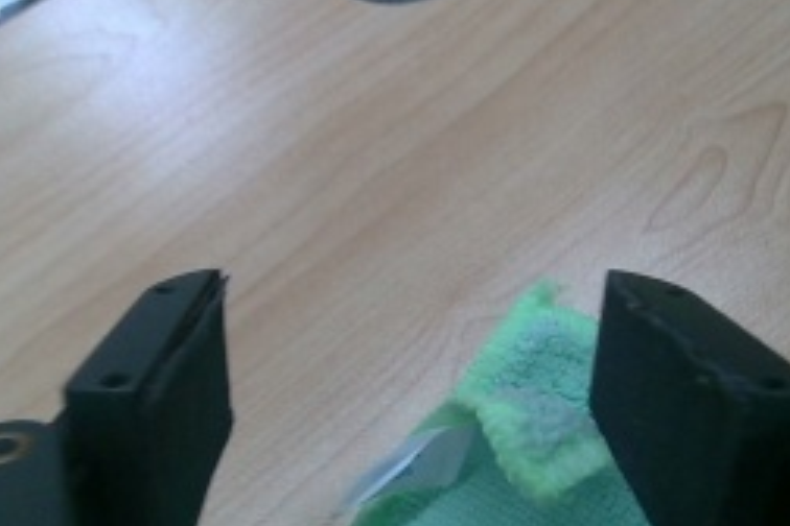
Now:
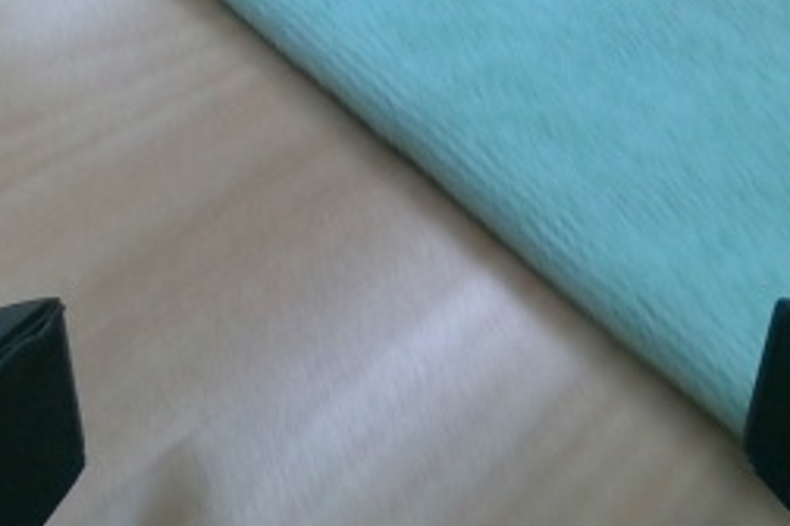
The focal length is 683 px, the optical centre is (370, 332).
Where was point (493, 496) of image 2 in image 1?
out of view
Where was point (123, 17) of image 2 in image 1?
out of view
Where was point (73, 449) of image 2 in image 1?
on the gripper
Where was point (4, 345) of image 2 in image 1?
on the gripper
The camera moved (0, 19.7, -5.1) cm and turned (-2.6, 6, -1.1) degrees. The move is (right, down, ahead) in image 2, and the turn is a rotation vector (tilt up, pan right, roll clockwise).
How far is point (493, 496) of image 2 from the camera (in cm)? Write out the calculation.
In image 1: out of view, so can't triangulate
Estimated depth ≈ 11.7 cm
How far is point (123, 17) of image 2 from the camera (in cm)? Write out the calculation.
In image 1: out of view, so can't triangulate
Estimated depth ≈ 16.5 cm
